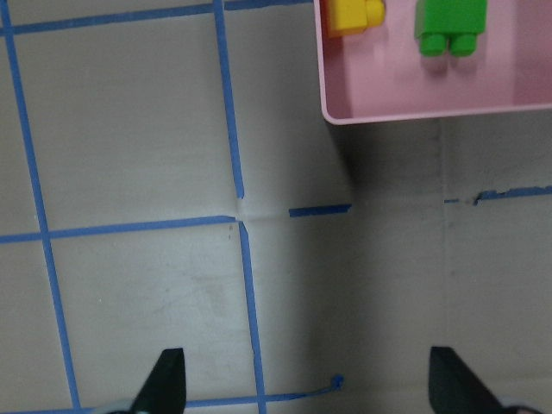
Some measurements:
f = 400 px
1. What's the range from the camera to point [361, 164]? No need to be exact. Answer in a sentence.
In camera coordinates, point [361, 164] has a depth of 18 in.
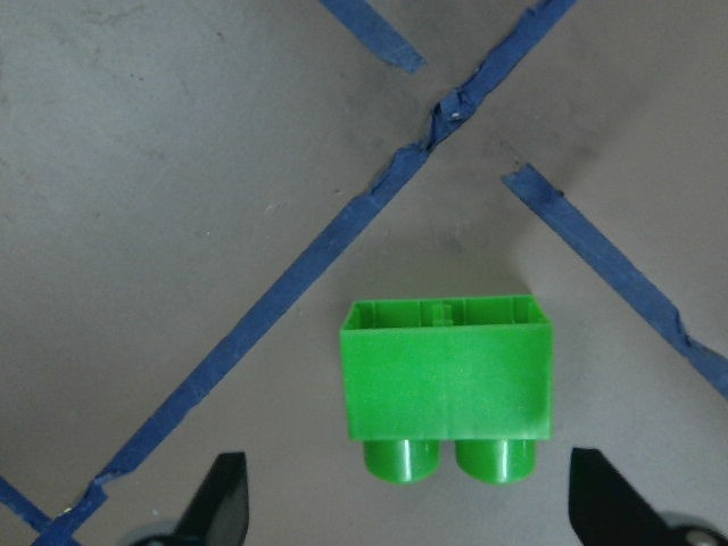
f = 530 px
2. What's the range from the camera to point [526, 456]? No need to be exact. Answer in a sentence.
In camera coordinates, point [526, 456] has a depth of 7 in.
